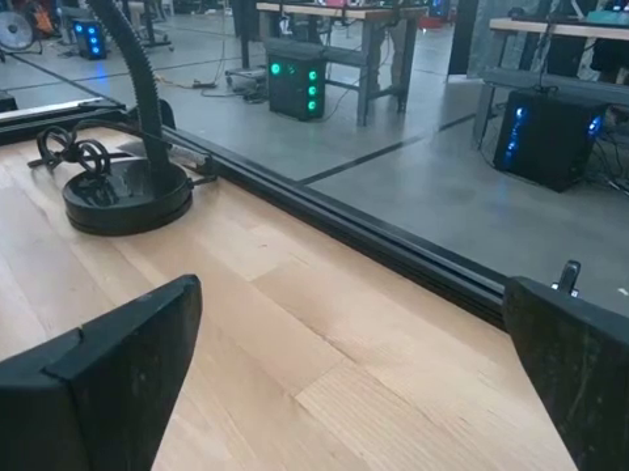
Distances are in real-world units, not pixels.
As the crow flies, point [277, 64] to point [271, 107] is 0.37 metres.
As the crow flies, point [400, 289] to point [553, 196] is 2.33 metres.
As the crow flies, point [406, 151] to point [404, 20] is 1.29 metres.
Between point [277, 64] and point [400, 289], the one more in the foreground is point [400, 289].
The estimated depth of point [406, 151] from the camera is 2.86 metres.
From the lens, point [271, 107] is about 3.63 metres away.
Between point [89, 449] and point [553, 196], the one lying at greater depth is point [553, 196].
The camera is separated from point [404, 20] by 3.40 metres.
